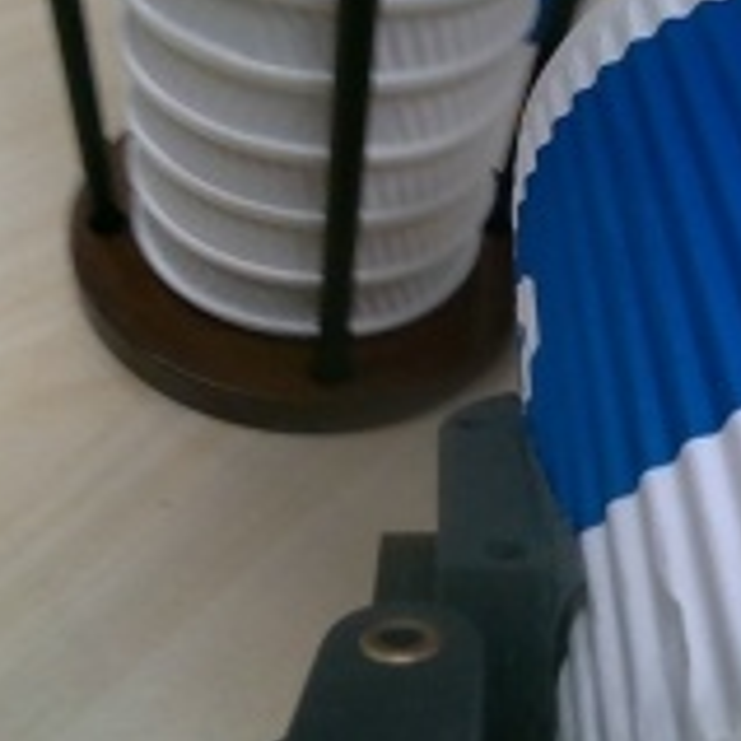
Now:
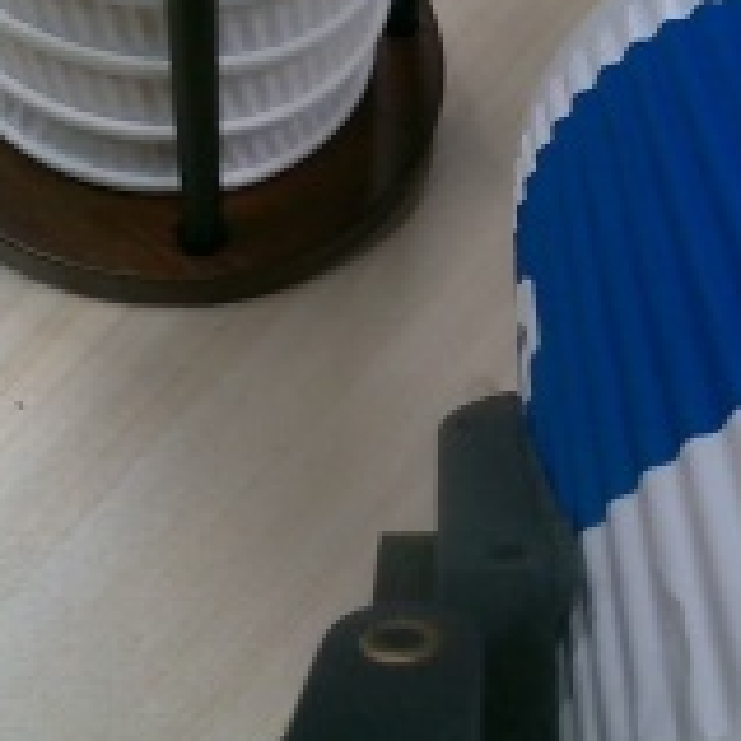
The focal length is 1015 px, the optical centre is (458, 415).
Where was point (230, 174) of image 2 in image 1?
[358, 322]
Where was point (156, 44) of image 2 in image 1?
[312, 199]
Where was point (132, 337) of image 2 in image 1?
[265, 456]
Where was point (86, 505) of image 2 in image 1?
[215, 586]
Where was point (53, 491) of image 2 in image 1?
[188, 573]
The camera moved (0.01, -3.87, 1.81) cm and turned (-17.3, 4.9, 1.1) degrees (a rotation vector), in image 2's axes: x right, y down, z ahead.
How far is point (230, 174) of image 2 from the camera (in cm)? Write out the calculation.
Match in image 1: (358, 322)
Lens distortion: small
With the camera's turn undone = (358, 322) rotated by (17.3, -4.9, -1.1) degrees = (252, -7)
Parallax in y = -7 − 174 = -181 px
Pixels from centre = -7 − 415 = -422 px
Depth = (focal length × move down − pixels from centre × move ahead) / parallax = (1015 × (-3.87) − (-422) × 1.81) / (-181) = (-3928.05 − (-763.82)) / (-181) = -3164.23 / (-181) = 17.5 cm
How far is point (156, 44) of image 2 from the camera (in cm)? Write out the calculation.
Match in image 1: (312, 199)
Lens distortion: small
With the camera's turn undone = (312, 199) rotated by (17.3, -4.9, -1.1) degrees = (190, -158)
Parallax in y = -158 − 44 = -202 px
Pixels from centre = -158 − 415 = -573 px
Depth = (focal length × move down − pixels from centre × move ahead) / parallax = (1015 × (-3.87) − (-573) × 1.81) / (-202) = (-3928.05 − (-1037.13)) / (-202) = -2890.92 / (-202) = 14.3 cm
